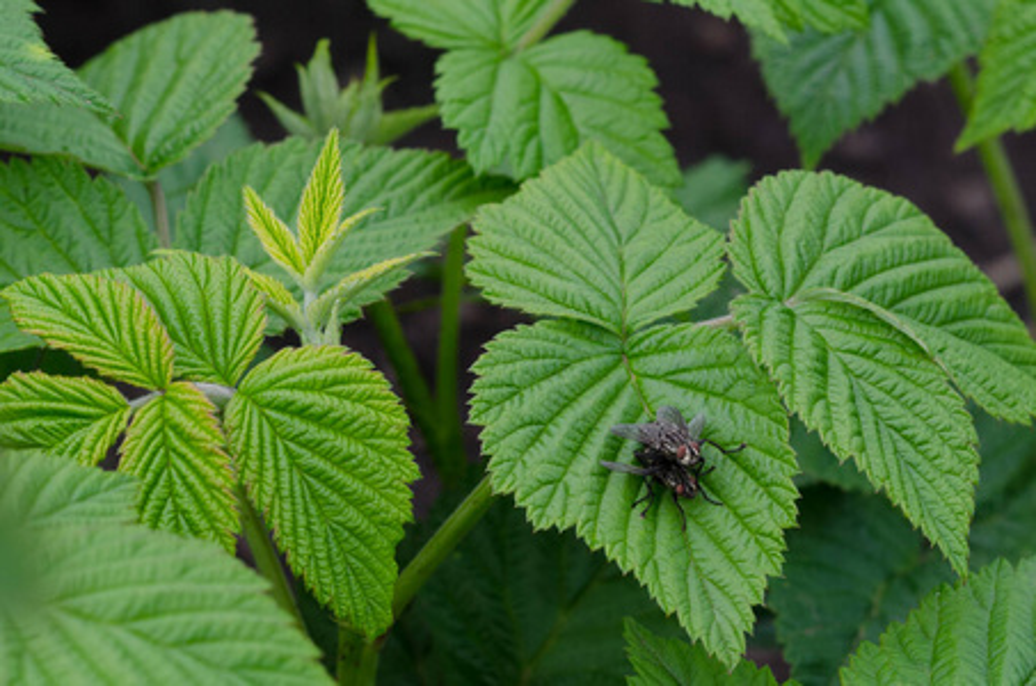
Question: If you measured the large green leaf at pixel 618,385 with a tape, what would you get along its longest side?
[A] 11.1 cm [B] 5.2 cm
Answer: [B]

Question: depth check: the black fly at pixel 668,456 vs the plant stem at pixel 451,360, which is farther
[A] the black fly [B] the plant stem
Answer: [B]

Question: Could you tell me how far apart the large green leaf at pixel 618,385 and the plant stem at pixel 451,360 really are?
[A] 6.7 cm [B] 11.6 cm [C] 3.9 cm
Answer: [A]

